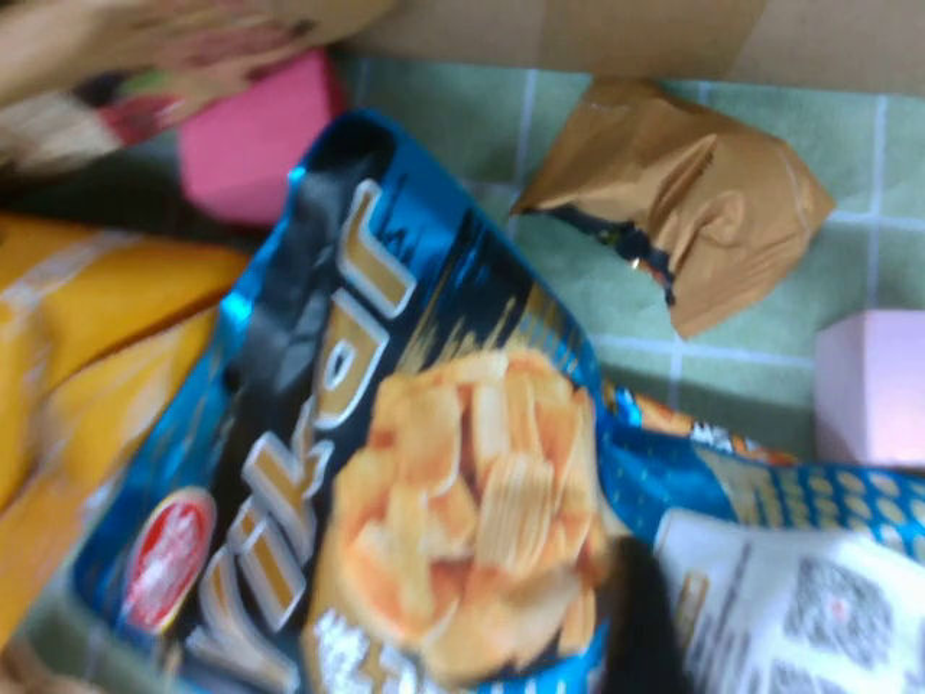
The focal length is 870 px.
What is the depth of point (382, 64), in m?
0.26
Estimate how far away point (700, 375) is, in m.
0.24
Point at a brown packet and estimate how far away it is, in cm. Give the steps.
Location: (630, 148)
Edge pixels: (567, 120), (784, 276)
Apparent size = √((784 - 567)² + (276 - 120)²) = 267 px
Real size ≈ 7.5 cm
Distance = focal length · real size / apparent size = 870 · 7.5 / 267 = 24.4 cm
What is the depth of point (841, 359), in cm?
22.7
